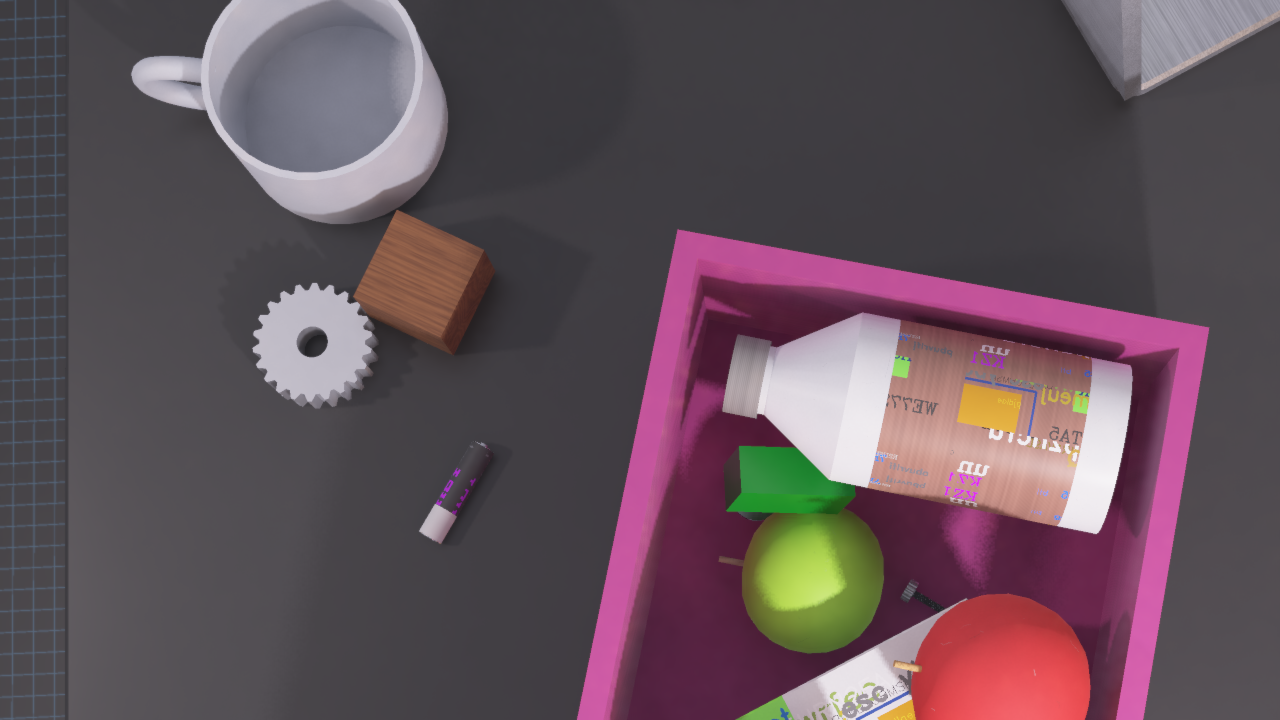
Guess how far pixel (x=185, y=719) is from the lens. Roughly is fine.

1.07 metres

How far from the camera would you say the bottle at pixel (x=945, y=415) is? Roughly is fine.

0.95 metres

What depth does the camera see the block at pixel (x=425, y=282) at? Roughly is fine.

1.06 metres

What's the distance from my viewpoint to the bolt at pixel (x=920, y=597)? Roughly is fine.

1.06 metres

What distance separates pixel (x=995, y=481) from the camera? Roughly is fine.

0.95 metres

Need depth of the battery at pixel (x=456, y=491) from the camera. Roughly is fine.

1.07 metres

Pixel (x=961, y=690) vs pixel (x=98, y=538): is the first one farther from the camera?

No

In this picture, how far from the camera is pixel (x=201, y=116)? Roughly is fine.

1.12 metres

